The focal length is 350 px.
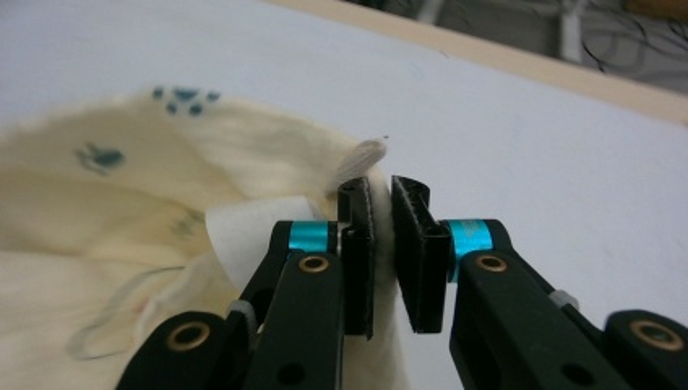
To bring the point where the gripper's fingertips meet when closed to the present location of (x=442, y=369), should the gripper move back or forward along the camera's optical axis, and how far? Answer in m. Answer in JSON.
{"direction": "forward", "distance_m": 0.047}

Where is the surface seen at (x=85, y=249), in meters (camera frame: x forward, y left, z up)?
(0.174, 0.128, -0.027)

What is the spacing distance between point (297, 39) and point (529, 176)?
0.221 meters

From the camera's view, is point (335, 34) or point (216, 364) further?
point (335, 34)

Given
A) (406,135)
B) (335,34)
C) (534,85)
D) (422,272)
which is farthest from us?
(335,34)

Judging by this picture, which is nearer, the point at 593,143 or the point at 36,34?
the point at 593,143

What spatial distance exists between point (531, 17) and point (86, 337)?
2.027 meters

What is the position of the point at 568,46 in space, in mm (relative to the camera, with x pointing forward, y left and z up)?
(1429, -919, 605)

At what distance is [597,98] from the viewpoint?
0.293 meters

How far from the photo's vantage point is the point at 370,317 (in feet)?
0.269

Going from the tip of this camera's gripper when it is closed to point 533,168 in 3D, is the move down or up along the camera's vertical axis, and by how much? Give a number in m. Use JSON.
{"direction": "up", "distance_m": 0.024}

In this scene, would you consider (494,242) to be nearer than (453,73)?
Yes

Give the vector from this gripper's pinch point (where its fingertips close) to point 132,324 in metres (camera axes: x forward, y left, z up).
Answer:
(0.047, 0.105, -0.052)

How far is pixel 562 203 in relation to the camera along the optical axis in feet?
0.721

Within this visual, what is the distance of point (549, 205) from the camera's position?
0.715 feet

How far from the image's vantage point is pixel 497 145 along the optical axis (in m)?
0.247

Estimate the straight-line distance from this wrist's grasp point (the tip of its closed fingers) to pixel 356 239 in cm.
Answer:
3.4

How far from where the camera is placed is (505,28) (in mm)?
1584

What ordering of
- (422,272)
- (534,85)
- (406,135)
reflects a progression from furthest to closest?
1. (534,85)
2. (406,135)
3. (422,272)

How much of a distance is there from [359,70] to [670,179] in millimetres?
234

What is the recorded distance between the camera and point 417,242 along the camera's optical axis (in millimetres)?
79

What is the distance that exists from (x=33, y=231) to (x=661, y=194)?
1.205 feet

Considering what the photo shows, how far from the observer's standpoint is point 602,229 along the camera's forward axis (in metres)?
0.210

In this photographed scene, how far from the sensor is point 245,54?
0.967ft

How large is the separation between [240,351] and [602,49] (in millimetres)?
2008

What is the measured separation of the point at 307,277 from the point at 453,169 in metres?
0.186

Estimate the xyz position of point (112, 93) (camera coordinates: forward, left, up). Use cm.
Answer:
(25.8, 17.0, 7.4)
